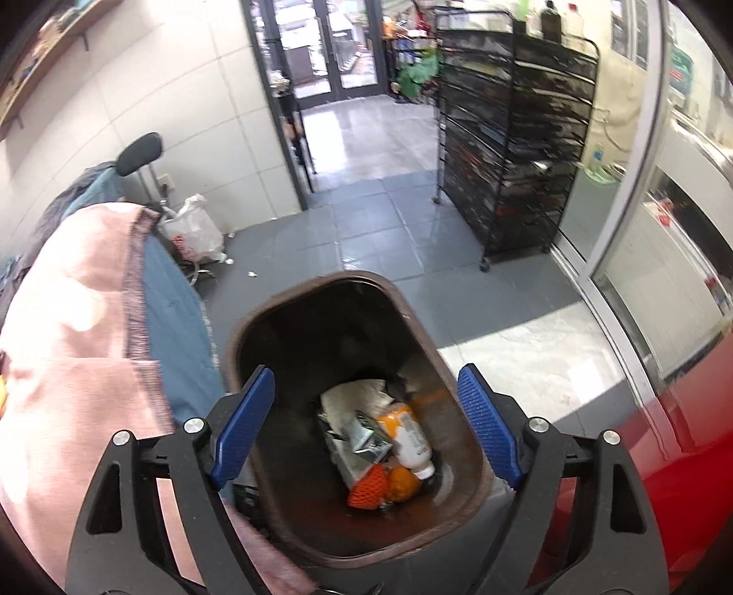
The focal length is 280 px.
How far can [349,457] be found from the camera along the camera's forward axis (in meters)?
0.391

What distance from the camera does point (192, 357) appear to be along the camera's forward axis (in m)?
0.348

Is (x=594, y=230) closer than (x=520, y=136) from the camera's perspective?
No

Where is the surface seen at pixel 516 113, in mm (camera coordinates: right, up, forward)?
(386, 478, 543)

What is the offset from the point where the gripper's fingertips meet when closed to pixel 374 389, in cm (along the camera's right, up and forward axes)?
(1.2, -14.2, 39.3)

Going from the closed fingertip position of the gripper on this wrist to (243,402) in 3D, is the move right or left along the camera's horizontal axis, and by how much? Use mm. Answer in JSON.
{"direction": "left", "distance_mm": 44}

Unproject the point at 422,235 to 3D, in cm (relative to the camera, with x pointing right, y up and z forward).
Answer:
(22.7, 25.7, 114.3)

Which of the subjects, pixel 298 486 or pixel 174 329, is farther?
pixel 174 329

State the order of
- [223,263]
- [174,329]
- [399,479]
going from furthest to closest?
[223,263] → [399,479] → [174,329]

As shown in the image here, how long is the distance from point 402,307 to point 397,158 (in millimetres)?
1947

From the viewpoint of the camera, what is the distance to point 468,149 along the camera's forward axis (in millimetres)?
863

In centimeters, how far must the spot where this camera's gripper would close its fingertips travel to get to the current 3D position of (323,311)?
24.1

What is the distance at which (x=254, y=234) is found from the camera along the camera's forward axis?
131.7cm

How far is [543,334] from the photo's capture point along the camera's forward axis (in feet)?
2.605

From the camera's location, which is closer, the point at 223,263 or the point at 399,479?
the point at 399,479

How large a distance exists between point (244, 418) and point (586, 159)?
7.042ft

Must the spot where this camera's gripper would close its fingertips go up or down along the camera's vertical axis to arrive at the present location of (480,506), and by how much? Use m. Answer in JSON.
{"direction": "down", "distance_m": 0.135}

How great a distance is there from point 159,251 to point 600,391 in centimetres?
122.6

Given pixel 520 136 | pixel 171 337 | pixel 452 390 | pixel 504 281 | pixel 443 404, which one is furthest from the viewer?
pixel 504 281

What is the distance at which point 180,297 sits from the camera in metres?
0.452

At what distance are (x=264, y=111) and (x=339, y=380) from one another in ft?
3.570

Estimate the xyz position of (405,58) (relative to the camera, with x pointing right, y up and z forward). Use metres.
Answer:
(0.507, 3.256, 2.809)

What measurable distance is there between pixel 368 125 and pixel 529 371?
271.4 centimetres

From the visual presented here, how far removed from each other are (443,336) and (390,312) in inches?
22.60

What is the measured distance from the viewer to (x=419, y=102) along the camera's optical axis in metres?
2.971

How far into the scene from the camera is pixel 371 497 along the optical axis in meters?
0.357

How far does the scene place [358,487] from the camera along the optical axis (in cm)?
36.2
